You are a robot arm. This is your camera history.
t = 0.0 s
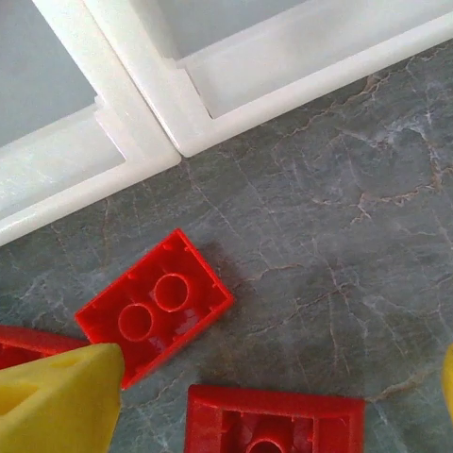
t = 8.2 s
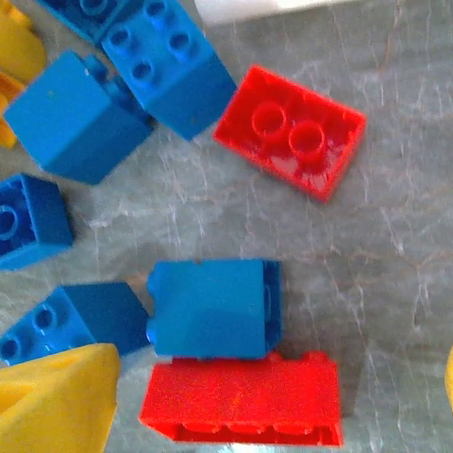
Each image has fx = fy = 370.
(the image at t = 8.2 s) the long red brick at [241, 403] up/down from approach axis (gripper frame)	Down 3 cm.
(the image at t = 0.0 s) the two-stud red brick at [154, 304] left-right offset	Left 5 cm.
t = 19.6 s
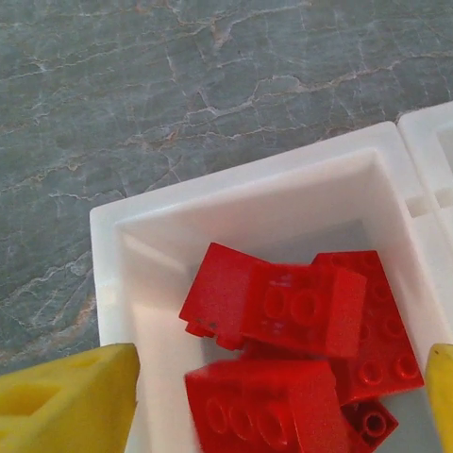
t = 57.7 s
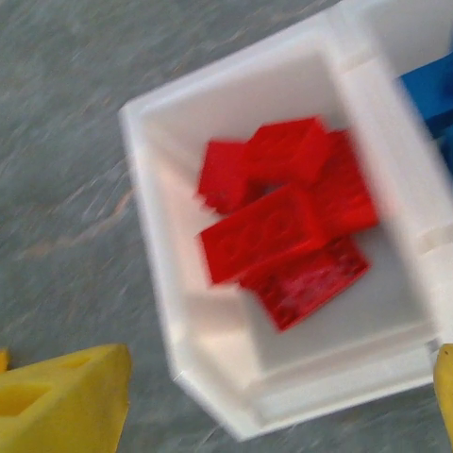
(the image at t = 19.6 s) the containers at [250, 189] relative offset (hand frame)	Left 1 cm, up 2 cm and forward 6 cm.
